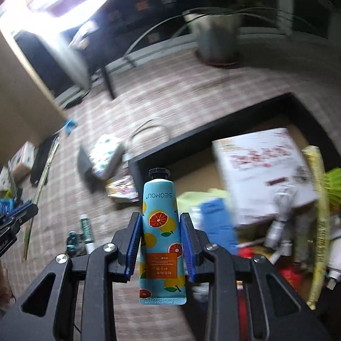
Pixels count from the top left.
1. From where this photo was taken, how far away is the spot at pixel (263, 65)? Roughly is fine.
Around 33cm
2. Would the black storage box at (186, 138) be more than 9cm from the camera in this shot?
Yes
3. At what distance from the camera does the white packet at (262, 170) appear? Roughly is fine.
Around 18cm
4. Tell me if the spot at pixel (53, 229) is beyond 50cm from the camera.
No
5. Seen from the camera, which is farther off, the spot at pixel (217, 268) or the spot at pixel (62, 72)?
The spot at pixel (62, 72)
